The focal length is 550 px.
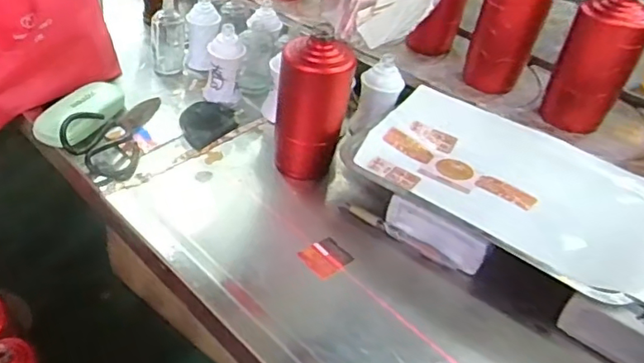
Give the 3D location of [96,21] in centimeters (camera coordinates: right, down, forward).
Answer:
(-34.4, -24.4, 77.8)

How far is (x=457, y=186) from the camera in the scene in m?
0.688

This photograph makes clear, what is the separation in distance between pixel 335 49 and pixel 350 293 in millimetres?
265

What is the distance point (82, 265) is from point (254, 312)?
2.782 feet

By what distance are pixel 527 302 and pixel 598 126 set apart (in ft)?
1.175

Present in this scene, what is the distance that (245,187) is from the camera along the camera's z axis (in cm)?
70.5

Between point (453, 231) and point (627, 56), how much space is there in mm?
356

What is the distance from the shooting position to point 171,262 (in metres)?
0.571

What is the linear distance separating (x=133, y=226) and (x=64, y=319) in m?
0.769

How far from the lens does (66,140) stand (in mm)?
627

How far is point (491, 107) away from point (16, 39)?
2.262 feet

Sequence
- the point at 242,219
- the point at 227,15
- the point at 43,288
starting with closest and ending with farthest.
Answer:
the point at 242,219, the point at 227,15, the point at 43,288

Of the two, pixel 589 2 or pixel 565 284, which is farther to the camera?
pixel 589 2

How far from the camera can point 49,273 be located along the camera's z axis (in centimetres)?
122.8

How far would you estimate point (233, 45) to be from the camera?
0.777 metres

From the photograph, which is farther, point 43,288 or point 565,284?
point 43,288

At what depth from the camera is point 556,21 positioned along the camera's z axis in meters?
1.072

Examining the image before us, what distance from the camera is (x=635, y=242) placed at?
0.673 meters

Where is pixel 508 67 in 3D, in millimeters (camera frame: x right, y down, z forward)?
(262, -171, 876)

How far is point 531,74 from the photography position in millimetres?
977

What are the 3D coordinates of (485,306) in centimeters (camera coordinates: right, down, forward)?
(15.4, 12.1, 62.2)

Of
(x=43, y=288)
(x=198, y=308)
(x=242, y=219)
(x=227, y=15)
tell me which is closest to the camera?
(x=198, y=308)

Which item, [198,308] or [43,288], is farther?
[43,288]
